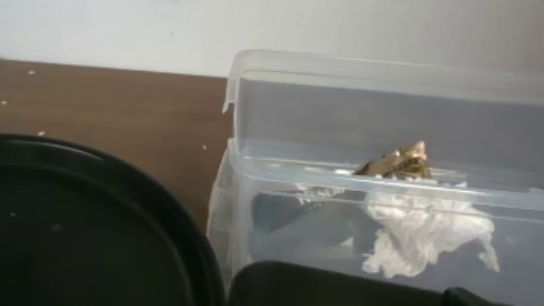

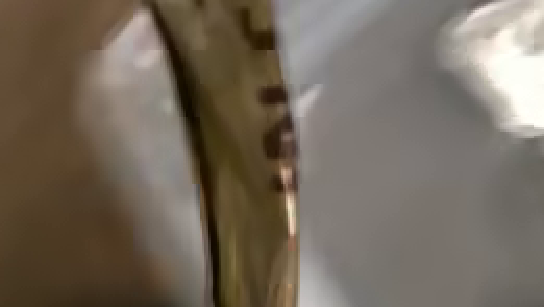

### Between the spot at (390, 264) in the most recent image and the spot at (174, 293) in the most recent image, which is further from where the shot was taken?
The spot at (174, 293) in the most recent image

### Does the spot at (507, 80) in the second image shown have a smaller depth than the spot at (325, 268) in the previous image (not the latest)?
Yes

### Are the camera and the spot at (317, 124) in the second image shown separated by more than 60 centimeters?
No

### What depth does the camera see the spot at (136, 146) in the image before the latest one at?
Roughly 45.9 centimeters

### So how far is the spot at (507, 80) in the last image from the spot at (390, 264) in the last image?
Roughly 8.8 centimeters

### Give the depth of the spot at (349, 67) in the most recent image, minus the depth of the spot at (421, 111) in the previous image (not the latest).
-15.5 centimeters

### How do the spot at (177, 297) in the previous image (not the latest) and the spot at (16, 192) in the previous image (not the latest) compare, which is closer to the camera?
The spot at (177, 297) in the previous image (not the latest)

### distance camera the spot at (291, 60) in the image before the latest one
Roughly 42.0 centimeters

